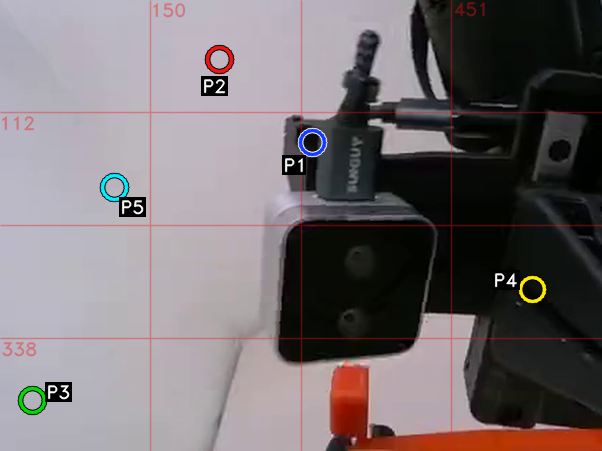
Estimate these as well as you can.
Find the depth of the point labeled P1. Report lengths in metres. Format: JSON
{"value_m": 0.155}
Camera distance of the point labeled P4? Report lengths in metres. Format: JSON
{"value_m": 0.125}
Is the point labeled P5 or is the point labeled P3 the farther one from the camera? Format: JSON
{"value": "point labeled P5"}
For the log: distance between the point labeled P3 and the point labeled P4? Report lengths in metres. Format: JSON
{"value_m": 0.615}
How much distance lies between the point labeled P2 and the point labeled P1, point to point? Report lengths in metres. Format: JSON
{"value_m": 0.833}
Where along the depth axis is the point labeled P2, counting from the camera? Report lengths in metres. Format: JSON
{"value_m": 0.937}
